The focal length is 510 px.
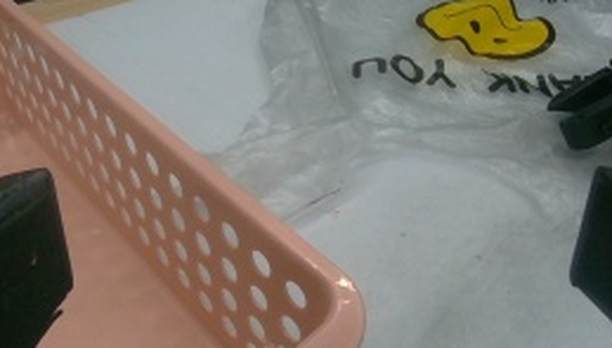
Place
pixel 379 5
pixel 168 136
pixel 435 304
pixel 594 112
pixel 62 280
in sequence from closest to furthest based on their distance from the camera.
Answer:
pixel 62 280, pixel 168 136, pixel 435 304, pixel 594 112, pixel 379 5

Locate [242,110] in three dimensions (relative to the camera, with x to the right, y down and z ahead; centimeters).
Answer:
(-4.2, -4.1, 33.8)

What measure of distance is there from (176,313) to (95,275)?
43mm

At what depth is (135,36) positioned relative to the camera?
0.408 meters

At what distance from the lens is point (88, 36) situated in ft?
1.322

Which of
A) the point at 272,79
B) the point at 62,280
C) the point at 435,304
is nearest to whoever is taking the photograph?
the point at 62,280

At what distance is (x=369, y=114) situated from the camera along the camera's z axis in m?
0.340

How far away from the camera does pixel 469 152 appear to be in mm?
315

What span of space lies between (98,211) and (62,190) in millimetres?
28

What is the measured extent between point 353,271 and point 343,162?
0.082 meters

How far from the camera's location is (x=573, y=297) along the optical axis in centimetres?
23.5

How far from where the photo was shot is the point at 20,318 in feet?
0.225

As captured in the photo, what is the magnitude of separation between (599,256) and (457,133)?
25.7 centimetres

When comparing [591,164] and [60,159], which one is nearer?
[60,159]

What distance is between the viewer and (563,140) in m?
0.333

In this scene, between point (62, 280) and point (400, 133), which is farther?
point (400, 133)

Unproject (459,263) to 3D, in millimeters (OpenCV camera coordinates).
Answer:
(74, 43, 246)

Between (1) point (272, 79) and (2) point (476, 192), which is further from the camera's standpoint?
(1) point (272, 79)

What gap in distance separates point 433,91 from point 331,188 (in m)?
0.130

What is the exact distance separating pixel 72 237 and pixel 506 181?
0.772 feet

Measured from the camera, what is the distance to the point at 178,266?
20.0 centimetres

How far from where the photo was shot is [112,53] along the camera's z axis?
1.266ft

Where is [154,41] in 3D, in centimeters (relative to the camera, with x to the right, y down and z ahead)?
(-11.7, -10.2, 40.3)
